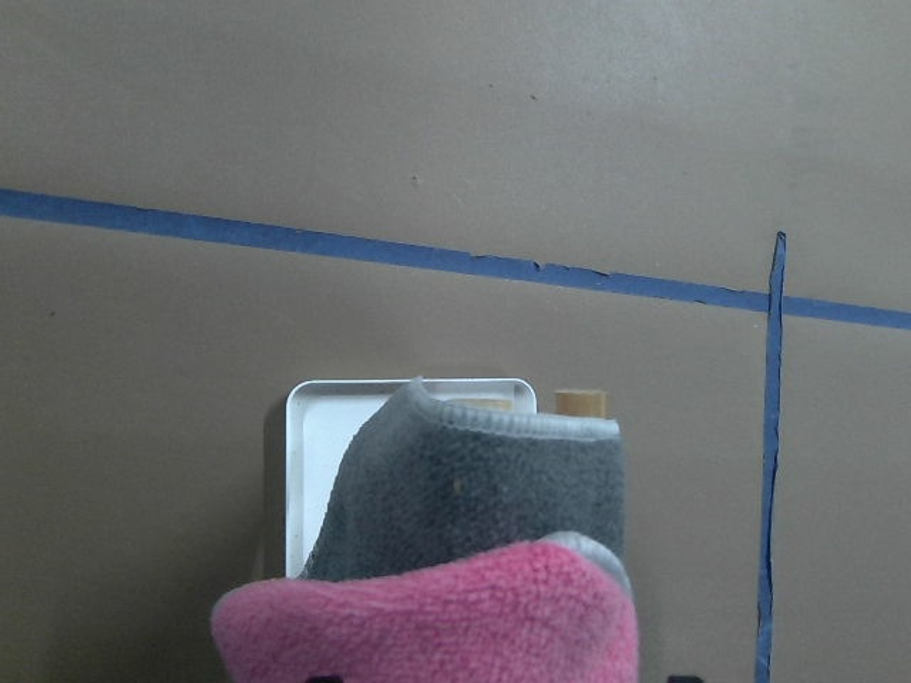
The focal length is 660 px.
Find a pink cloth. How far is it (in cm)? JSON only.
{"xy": [523, 612], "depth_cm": 14.6}
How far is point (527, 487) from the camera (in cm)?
15.4
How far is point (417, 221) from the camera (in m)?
0.29
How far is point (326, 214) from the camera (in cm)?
27.6
